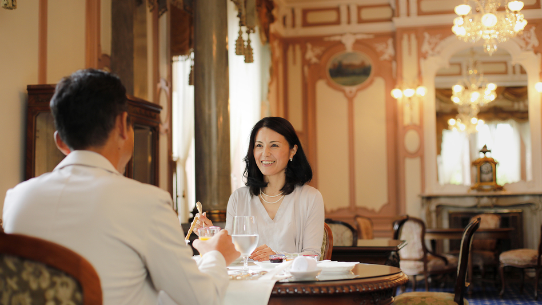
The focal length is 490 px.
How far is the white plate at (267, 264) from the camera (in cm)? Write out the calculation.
Opposite edges: (253, 262), (281, 262)
Real size: about 9.6 cm
Size in the image = 281 - 253 = 28 px
Distance from the camera = focal length * real size / size in the image = 490 * 9.6 / 28 = 168.0 cm
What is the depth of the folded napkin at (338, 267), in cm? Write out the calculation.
Opposite edges: (317, 263), (358, 263)
Real size: about 12.6 cm
Size in the image = 358 - 317 = 41 px
Distance from the camera = focal length * real size / size in the image = 490 * 12.6 / 41 = 150.6 cm
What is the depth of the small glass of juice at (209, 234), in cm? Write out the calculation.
Opposite edges: (198, 232), (220, 229)
Real size: about 7.0 cm
Size in the image = sqrt((220 - 198)^2 + (232 - 229)^2) = 22 px
Distance from the camera = focal length * real size / size in the image = 490 * 7.0 / 22 = 155.9 cm
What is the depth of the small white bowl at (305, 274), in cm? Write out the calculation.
Opposite edges: (290, 272), (321, 270)
Real size: about 9.1 cm
Size in the image = sqrt((321 - 290)^2 + (272 - 270)^2) = 31 px
Distance from the camera = focal length * real size / size in the image = 490 * 9.1 / 31 = 143.8 cm
